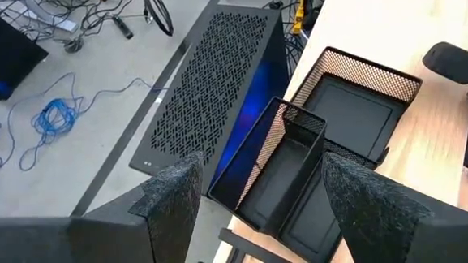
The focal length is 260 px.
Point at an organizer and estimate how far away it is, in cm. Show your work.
Location: (358, 93)
Endpoints: (307, 75), (398, 121)
Size in pixels = √((398 - 307)² + (121 - 75)²) = 102 px
Actual size ≈ 11.5 cm
Depth = focal length × actual size / size in pixels = 260 × 11.5 / 102 = 29.3 cm
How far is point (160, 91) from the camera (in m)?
1.50
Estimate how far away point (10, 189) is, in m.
1.44
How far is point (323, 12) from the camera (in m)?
0.39
